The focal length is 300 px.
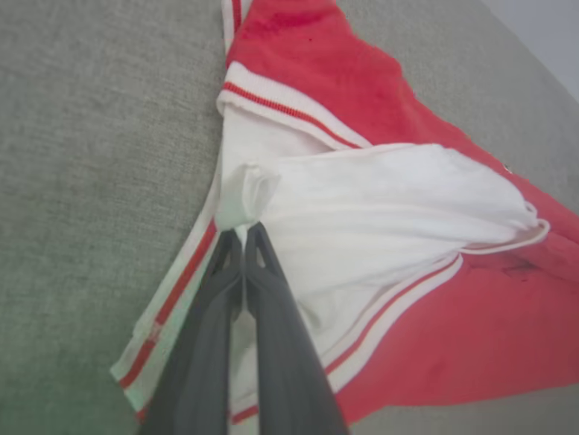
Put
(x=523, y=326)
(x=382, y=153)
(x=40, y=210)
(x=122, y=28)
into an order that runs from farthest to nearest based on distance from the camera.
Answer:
(x=523, y=326), (x=382, y=153), (x=122, y=28), (x=40, y=210)

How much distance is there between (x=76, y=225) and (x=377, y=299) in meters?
0.129

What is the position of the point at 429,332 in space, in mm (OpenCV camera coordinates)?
(73, 60, 164)

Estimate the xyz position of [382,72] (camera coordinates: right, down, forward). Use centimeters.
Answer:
(4.7, -7.4, 15.3)

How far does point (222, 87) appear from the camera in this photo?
0.122 meters

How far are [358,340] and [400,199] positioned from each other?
0.067 metres

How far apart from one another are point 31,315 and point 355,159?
132 millimetres

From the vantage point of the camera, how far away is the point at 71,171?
91 millimetres

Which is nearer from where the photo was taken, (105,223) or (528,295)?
(105,223)

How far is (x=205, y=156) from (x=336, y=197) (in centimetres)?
5.8

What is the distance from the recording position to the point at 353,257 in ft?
0.440

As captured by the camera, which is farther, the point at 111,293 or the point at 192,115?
the point at 192,115

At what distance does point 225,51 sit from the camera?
129mm

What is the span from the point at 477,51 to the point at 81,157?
1.048 ft

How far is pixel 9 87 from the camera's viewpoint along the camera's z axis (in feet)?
0.279

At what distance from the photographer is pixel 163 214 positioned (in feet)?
0.342

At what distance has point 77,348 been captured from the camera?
8.6 cm

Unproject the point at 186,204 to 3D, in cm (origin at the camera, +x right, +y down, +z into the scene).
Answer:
(-3.9, -0.5, 10.9)

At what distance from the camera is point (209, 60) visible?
0.124 metres

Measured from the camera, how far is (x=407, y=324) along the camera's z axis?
6.13 inches

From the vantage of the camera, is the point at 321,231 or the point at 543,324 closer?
the point at 321,231

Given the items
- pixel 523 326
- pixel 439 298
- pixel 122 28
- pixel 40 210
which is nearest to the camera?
pixel 40 210

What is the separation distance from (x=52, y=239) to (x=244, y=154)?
75 millimetres
